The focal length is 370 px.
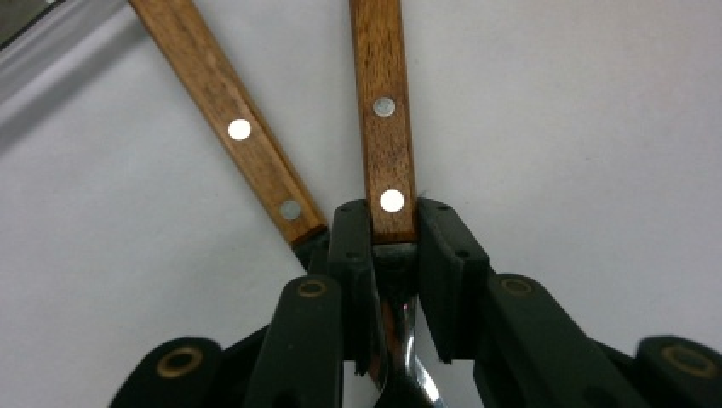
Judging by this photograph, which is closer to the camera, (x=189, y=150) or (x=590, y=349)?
(x=590, y=349)

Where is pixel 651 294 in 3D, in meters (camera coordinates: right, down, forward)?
(0.093, 0.029, 0.117)

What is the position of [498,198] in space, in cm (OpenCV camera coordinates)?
(4.4, -0.2, 11.8)

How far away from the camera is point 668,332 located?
0.12 meters

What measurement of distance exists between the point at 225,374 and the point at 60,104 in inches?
4.43

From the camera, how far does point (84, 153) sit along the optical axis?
0.379 ft

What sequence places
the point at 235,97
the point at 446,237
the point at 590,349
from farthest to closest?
1. the point at 235,97
2. the point at 446,237
3. the point at 590,349

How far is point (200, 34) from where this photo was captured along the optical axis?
0.11m

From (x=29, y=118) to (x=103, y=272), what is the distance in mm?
55

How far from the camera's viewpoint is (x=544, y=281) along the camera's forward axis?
11.6 cm

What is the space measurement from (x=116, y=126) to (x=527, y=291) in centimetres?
12.6

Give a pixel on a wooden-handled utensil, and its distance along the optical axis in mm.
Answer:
[383,128], 88 mm

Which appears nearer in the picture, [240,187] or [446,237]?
[446,237]

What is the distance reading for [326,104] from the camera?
12.0 cm

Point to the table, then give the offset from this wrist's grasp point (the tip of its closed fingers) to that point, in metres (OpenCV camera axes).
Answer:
(578, 128), offset (0.062, -0.033, 0.008)

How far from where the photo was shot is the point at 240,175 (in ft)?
0.38

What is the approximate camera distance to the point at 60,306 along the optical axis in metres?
0.11

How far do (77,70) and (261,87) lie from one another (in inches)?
2.34

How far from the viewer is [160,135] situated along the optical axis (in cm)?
11.7
